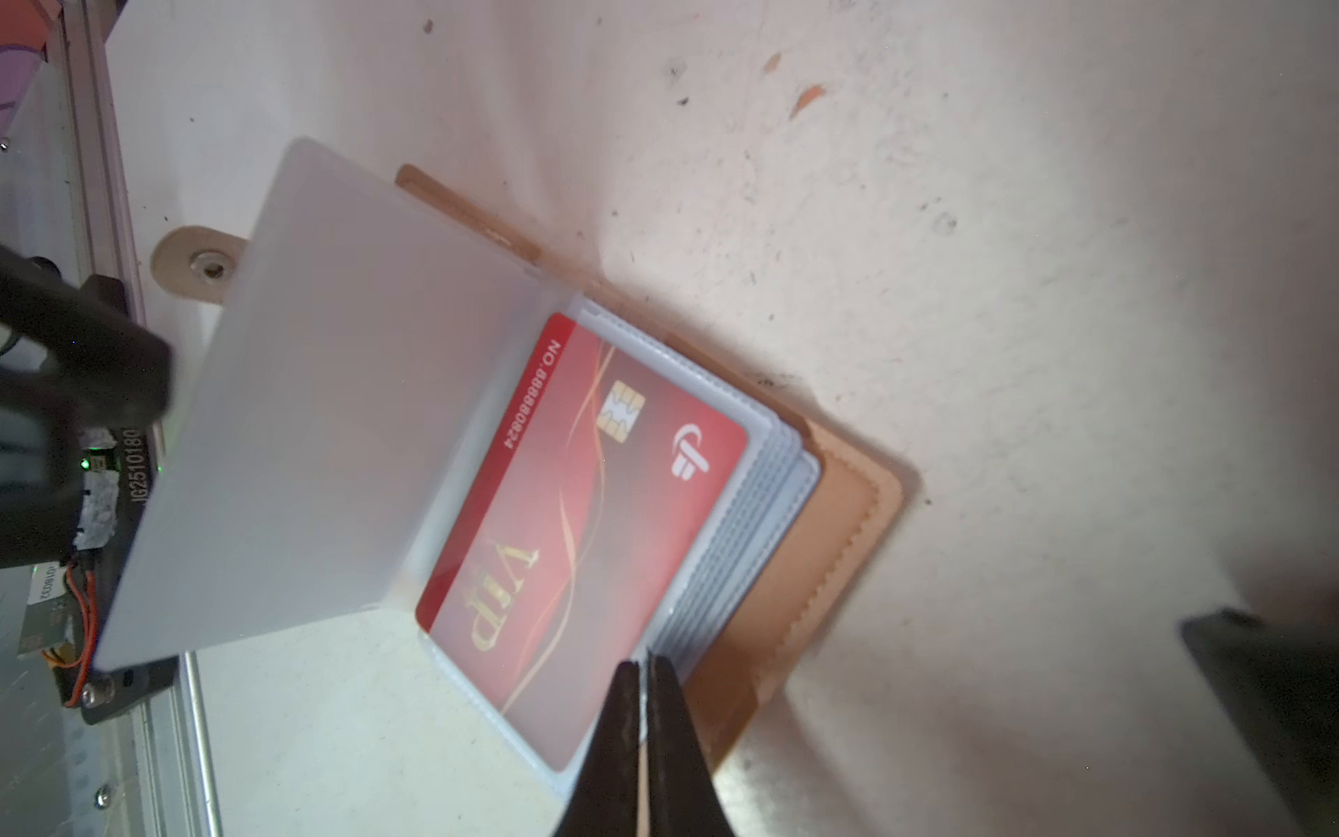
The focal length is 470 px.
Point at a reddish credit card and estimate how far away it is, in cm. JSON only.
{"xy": [611, 460], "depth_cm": 10.2}
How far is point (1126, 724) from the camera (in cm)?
7.5
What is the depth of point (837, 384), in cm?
9.5
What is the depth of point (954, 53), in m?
0.088
